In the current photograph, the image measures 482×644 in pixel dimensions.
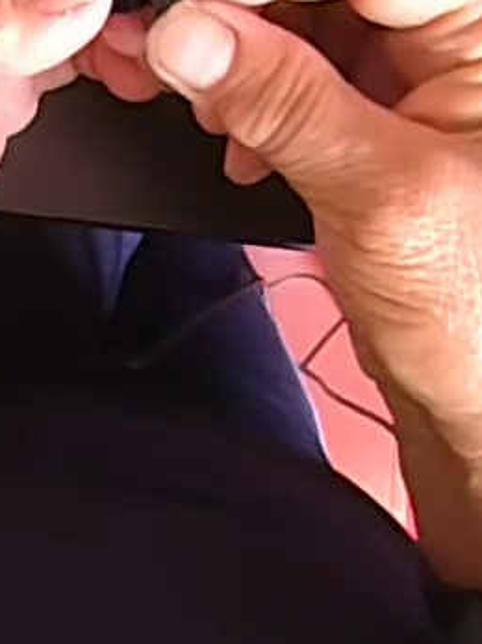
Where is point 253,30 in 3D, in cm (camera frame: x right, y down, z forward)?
(0.2, -5.8, 22.1)

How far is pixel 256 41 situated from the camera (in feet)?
0.723

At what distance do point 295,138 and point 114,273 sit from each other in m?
0.266

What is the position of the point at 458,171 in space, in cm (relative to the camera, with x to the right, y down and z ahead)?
(4.2, -2.9, 21.8)

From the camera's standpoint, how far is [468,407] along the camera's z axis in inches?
9.35

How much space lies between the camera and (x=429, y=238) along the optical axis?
0.719 ft

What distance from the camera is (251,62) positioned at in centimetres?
21.9

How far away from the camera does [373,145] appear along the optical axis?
218 mm

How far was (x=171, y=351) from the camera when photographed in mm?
472

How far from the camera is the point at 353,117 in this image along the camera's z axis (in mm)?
220

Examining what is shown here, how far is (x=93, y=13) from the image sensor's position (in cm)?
21.9

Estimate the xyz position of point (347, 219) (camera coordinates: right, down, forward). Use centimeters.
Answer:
(2.1, -2.0, 22.0)

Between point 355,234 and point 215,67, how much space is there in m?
0.043

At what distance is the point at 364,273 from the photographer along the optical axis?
227mm

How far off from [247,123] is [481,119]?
0.152 ft
